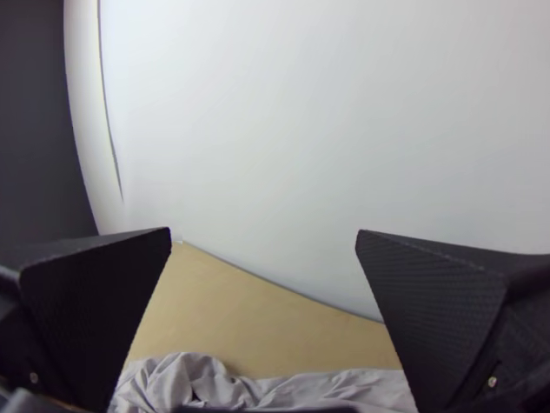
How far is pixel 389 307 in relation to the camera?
88mm

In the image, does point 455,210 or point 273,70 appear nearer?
point 455,210

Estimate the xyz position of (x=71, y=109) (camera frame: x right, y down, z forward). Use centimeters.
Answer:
(-113.8, -49.7, 132.0)

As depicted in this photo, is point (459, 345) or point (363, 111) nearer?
point (459, 345)

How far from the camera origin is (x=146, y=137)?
2.872ft

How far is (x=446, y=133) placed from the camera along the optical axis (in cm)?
39.2

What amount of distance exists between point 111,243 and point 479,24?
1.562 feet

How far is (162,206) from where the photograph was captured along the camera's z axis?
3.137 ft

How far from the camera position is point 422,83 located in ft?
1.258

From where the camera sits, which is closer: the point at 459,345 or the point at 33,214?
the point at 459,345

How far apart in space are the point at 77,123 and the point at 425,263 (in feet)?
5.575

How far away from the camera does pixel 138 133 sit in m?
0.896

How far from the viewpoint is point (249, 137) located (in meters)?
0.621

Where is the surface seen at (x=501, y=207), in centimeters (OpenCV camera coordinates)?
(36.1, 1.7, 37.7)

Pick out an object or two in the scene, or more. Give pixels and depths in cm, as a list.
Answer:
- t-shirt (197, 383): 45.2 cm

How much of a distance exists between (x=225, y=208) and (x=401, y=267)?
0.695m

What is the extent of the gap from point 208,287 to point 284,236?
229 millimetres

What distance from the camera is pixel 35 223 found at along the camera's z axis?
1.277 meters
